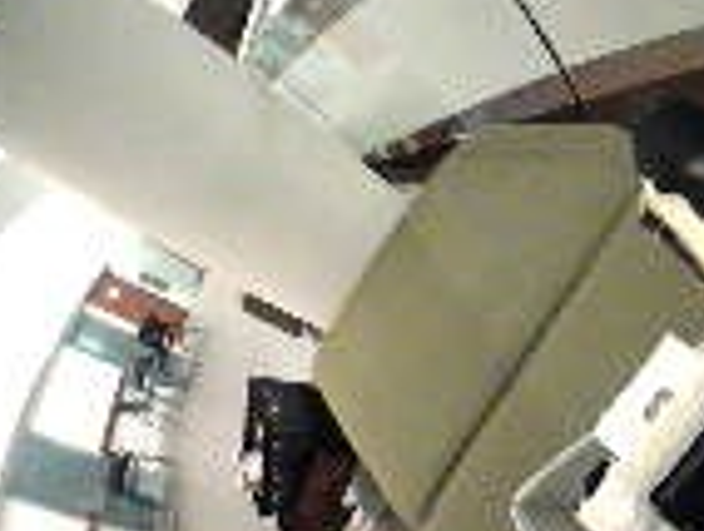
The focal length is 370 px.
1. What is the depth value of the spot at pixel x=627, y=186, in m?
around 0.469 m
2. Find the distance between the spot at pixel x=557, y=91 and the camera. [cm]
around 333.9 cm
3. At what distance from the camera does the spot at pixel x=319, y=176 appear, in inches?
around 42.8 in
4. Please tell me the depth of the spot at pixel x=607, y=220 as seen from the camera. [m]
around 0.461 m
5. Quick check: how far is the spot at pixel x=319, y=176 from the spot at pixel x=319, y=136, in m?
around 0.134 m
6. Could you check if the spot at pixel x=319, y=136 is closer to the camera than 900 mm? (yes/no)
no
